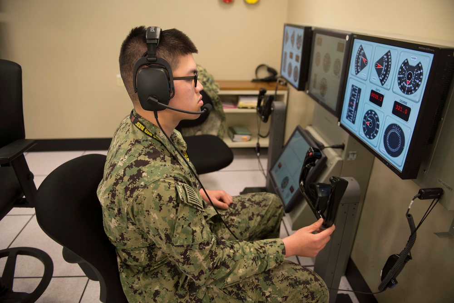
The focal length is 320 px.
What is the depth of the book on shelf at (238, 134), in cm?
318.6
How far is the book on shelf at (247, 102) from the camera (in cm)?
300.6
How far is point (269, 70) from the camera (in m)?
3.172
